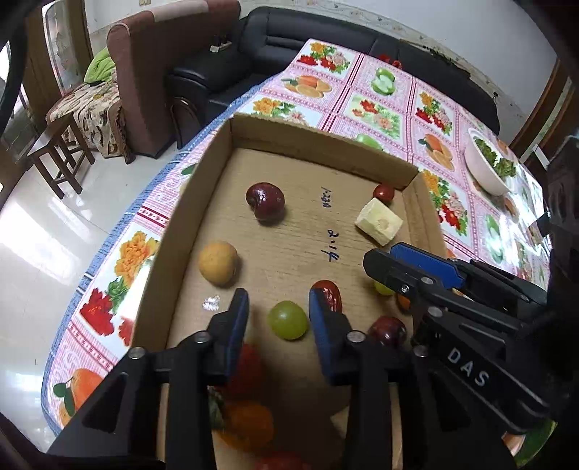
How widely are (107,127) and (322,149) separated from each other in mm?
1486

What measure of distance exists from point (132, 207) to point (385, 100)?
1.389 feet

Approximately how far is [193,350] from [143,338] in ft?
0.190

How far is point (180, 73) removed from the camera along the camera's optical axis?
844 millimetres

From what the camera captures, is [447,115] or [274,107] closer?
[274,107]

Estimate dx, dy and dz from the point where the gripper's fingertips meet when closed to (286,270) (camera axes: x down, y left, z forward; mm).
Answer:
(-11, -6, 29)

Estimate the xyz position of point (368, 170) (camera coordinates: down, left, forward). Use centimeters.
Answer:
(-6.9, -9.4, 21.1)

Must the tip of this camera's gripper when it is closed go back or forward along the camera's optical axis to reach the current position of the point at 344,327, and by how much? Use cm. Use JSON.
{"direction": "back", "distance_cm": 4.5}

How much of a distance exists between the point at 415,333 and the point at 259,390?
0.102 metres

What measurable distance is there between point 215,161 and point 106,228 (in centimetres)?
121.5

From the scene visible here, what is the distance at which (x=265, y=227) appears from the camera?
0.174 metres

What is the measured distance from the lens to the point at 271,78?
0.308 meters

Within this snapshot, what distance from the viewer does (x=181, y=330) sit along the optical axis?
129mm

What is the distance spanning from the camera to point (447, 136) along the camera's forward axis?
1.020 ft

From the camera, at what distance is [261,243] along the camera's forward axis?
16.7cm

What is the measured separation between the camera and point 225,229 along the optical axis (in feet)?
0.552

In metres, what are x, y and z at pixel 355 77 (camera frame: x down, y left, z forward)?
(-0.301, -0.146, 0.323)

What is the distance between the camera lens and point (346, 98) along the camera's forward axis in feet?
1.007

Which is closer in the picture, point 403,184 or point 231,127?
point 231,127

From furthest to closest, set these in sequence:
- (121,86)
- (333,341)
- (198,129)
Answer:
(198,129), (121,86), (333,341)

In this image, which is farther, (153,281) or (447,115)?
(447,115)

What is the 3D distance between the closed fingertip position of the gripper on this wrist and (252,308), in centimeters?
2.5

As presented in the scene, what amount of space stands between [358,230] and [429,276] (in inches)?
3.73

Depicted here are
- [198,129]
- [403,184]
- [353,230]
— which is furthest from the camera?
[198,129]

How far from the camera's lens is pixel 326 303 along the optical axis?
10.3cm

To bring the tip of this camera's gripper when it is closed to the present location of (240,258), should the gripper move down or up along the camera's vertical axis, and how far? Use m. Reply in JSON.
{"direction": "up", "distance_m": 0.020}

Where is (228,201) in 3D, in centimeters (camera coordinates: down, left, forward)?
(-3.0, 4.1, 18.1)
